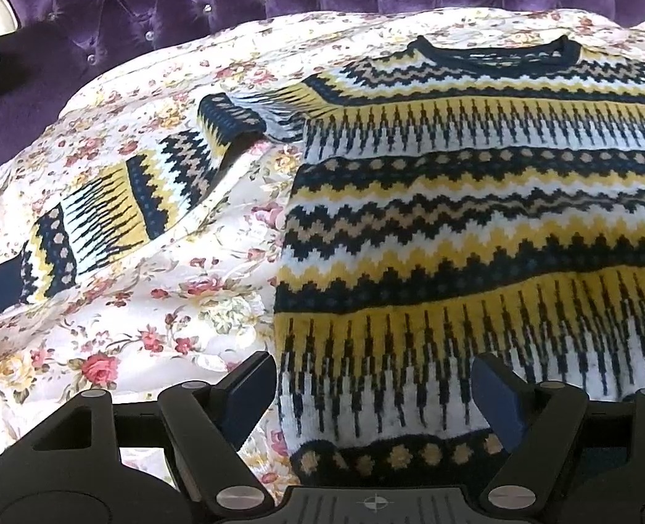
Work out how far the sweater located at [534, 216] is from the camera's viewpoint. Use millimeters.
257
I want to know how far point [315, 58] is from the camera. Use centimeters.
49.2
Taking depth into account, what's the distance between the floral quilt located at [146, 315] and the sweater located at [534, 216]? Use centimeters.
23.4
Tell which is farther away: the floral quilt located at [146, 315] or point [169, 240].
point [169, 240]
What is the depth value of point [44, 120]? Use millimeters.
563
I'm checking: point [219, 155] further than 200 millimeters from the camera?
yes
